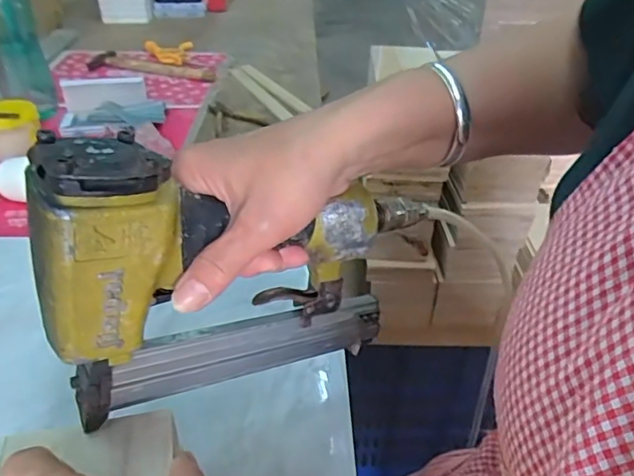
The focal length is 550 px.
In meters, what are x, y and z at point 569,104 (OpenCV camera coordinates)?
(0.145, -0.077, 0.317)

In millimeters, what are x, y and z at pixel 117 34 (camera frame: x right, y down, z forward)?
(-482, -492, 1336)

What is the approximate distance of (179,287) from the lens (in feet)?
0.931

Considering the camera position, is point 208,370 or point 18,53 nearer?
point 208,370

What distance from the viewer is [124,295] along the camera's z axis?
0.262 m

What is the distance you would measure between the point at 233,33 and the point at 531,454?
51.55 inches

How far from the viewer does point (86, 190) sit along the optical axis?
0.233 meters

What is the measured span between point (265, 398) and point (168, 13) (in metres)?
1.201

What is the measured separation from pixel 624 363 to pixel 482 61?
0.733ft

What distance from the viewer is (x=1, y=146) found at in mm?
748

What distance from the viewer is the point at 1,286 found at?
511mm

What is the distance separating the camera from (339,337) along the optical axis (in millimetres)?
399

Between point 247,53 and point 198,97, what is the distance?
0.245 m

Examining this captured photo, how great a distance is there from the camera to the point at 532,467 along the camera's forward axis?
0.573ft

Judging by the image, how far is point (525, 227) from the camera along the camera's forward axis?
0.765m

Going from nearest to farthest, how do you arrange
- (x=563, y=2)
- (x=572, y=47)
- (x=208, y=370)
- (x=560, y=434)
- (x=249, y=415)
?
1. (x=560, y=434)
2. (x=572, y=47)
3. (x=208, y=370)
4. (x=249, y=415)
5. (x=563, y=2)

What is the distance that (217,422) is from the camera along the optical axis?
397 millimetres

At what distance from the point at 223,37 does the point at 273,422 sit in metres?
1.100

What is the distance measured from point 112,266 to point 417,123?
17.4 centimetres

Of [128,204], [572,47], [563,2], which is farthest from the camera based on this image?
[563,2]

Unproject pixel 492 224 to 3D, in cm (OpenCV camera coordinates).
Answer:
(24.2, -1.9, 76.3)

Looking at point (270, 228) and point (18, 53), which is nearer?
point (270, 228)
